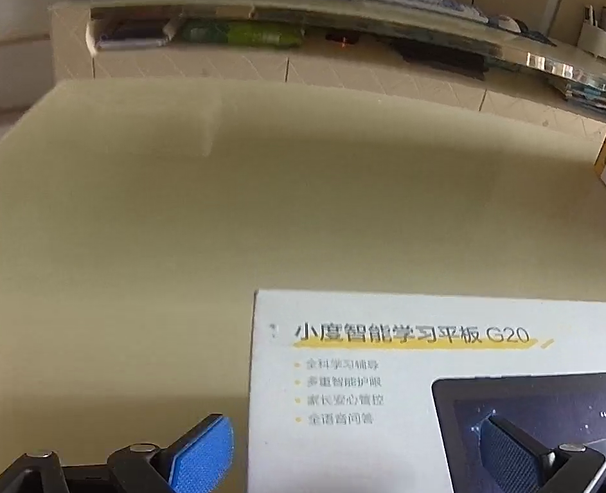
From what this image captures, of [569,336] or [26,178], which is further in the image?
[26,178]

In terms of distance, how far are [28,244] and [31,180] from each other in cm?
10.0

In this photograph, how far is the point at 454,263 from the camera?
14.17 inches

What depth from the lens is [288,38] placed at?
124.3 centimetres

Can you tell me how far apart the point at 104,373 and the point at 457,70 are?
132.2 cm

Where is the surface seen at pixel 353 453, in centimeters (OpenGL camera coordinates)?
(1.4, -6.1, -13.2)

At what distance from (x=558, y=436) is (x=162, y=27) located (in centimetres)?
134.0

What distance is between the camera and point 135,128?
48.1 centimetres

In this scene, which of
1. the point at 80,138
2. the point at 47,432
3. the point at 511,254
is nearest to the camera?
the point at 47,432

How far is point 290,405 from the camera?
0.14 m

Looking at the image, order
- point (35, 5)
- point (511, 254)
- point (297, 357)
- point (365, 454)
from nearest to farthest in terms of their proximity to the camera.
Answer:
point (365, 454) < point (297, 357) < point (511, 254) < point (35, 5)

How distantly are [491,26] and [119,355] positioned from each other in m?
1.45

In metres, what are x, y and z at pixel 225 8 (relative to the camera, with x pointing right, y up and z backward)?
(-0.215, 0.625, -1.132)

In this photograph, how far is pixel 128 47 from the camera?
3.817ft

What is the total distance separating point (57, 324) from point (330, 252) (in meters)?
0.20

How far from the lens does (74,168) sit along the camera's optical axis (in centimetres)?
41.6

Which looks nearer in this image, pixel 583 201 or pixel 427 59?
pixel 583 201

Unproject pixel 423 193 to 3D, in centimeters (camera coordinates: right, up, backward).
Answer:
(11.0, 5.0, -43.3)

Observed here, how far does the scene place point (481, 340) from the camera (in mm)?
169

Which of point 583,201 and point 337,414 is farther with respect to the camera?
point 583,201

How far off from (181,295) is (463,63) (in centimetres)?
128.2

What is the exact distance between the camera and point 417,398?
0.15 m

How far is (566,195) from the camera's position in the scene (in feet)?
1.57
